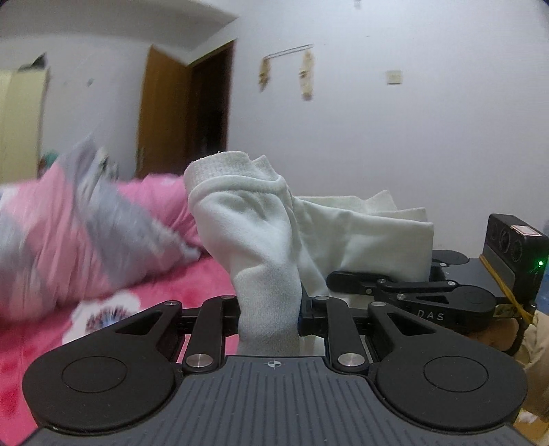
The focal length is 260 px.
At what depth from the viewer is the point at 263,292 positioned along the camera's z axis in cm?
9.9

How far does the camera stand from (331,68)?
4.340 ft

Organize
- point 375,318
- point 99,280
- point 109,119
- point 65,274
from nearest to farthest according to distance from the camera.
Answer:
point 375,318 → point 65,274 → point 99,280 → point 109,119

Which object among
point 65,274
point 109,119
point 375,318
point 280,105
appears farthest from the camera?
point 109,119

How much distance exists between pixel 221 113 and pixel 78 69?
1582mm

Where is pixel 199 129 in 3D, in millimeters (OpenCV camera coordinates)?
(-765, -988, 2485)

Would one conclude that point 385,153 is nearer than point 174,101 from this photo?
Yes

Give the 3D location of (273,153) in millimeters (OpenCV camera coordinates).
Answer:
(2, -499, 1783)

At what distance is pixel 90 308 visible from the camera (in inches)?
18.27

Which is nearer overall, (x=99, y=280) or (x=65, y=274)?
(x=65, y=274)

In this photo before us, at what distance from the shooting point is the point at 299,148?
1612 mm

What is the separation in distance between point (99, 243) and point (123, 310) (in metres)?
0.171

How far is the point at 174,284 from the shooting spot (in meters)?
0.637

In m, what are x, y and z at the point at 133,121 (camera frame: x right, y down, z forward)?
(-1.339, -0.982, 2.068)

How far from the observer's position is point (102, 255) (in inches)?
20.55

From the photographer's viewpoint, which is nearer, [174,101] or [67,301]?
[67,301]

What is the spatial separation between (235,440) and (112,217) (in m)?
0.645

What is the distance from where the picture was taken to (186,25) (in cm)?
217.7

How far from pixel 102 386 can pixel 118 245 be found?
603mm

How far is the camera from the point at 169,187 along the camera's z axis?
2.539ft

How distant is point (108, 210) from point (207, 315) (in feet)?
1.987

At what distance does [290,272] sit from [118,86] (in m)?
2.697

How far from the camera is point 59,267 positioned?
403mm
